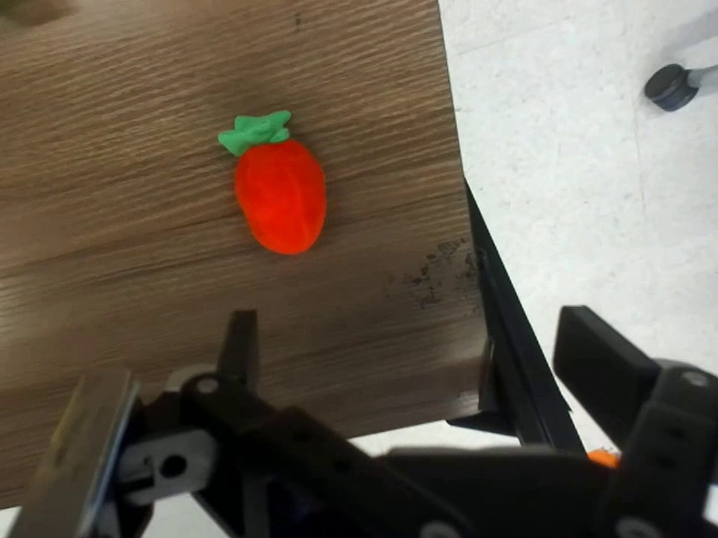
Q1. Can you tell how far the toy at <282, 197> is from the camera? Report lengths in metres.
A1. 0.265m

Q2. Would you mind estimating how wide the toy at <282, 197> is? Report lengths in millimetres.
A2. 45mm

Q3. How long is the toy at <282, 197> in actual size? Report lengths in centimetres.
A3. 7.5cm

